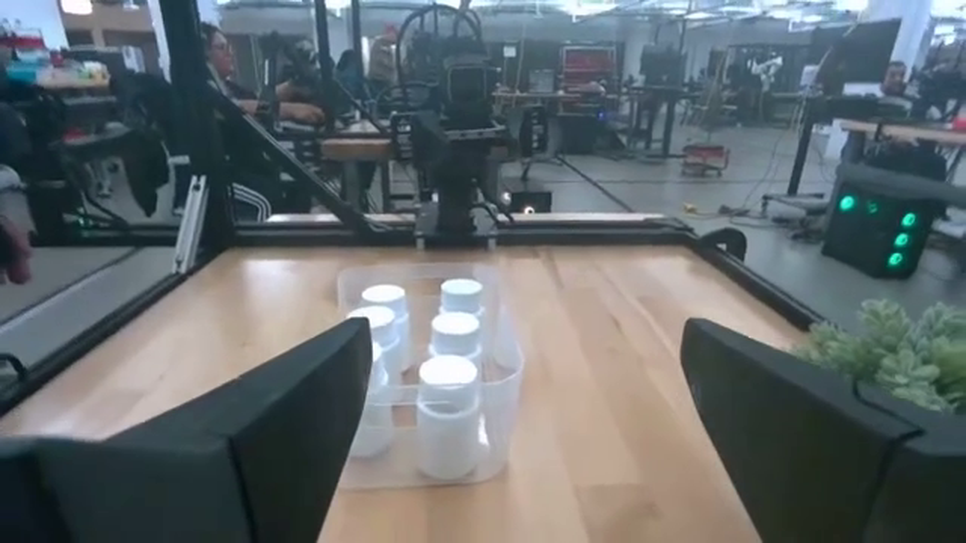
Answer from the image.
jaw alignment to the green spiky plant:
17 cm to the right and 6 cm down
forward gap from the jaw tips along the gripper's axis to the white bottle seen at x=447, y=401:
15 cm
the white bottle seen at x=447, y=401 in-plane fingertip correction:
3 cm to the left and 12 cm down
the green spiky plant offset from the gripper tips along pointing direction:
9 cm
